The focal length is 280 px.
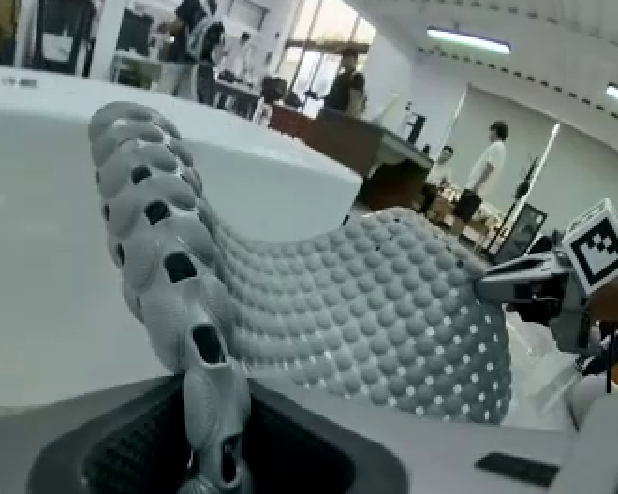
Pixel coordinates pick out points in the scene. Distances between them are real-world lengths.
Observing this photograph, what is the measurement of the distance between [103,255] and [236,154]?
0.778 feet

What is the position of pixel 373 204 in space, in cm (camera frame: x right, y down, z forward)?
(49.4, -31.4, 223.3)

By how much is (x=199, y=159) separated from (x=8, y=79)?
690 millimetres

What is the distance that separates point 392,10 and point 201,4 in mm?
3319

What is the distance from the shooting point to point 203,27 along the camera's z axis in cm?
188.1

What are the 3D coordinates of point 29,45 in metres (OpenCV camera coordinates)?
(-2.691, -2.209, 1.594)

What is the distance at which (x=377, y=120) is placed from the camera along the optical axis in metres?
1.49

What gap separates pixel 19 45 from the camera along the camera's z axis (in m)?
1.47

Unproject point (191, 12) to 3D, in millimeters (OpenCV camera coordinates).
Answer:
(-810, -1973, 1803)

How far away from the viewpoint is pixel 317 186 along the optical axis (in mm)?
524

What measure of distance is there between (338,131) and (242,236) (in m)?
1.29

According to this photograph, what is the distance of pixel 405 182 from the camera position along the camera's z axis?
2.08 m

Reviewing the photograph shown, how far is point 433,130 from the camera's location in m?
5.46

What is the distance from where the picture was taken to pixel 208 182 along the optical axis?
0.37m

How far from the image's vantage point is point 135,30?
7.277ft

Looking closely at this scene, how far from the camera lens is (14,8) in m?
1.17
